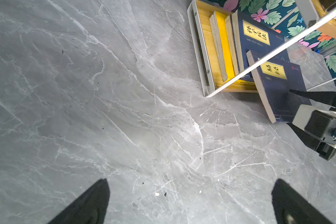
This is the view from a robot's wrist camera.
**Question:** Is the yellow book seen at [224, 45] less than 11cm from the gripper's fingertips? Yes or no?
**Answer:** no

